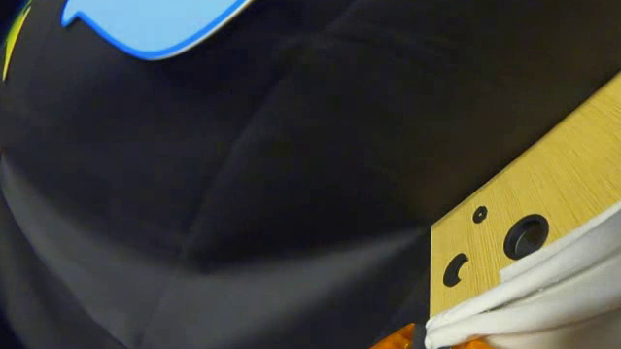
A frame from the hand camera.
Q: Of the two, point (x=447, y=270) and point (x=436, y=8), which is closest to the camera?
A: Point (x=436, y=8)
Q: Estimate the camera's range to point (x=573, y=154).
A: 234 mm
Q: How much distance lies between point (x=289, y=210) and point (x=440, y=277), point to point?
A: 203 mm
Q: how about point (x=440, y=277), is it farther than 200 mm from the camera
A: Yes
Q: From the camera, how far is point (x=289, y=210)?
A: 384 mm
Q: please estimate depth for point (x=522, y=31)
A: 200 mm
